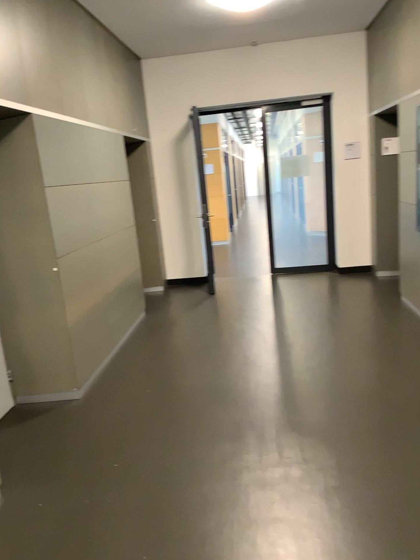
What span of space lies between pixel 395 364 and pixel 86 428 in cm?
232

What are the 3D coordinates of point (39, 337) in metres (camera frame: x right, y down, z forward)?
(-1.26, 0.43, 3.49)

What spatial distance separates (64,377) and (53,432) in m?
0.55

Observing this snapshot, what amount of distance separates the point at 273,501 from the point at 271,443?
1.58 feet

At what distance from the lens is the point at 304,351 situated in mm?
4049

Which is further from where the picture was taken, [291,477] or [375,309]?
[375,309]

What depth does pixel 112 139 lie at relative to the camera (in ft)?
15.9

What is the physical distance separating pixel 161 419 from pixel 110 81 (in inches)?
141

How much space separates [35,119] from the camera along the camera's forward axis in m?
3.18

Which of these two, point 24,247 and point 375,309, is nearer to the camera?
point 24,247

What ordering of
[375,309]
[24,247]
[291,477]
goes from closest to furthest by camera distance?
[291,477] < [24,247] < [375,309]

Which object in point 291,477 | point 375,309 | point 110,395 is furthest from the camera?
point 375,309

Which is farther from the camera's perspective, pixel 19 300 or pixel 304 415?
pixel 19 300

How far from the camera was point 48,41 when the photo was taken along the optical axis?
3481mm

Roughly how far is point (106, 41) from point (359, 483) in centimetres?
477

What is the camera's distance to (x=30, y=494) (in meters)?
2.50

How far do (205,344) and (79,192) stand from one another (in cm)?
178

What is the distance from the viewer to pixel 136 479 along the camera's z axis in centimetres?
254

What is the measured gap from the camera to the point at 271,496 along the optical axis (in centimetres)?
231

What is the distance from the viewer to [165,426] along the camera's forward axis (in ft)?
10.0

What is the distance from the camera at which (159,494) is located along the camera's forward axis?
7.90 ft

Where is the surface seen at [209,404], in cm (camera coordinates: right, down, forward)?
(0, 86, 328)

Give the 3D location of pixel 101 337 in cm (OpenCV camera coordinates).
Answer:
(-97, 52, 423)
